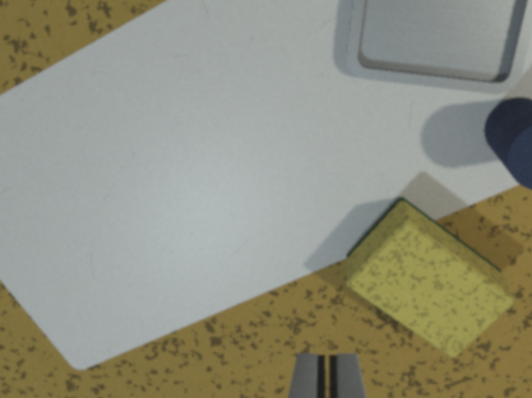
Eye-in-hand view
The lateral correction needed for the sponge at column 427, row 278 is to the right.
The forward distance from the fingertips along the approach axis to the sponge at column 427, row 278 is 0.220 m.
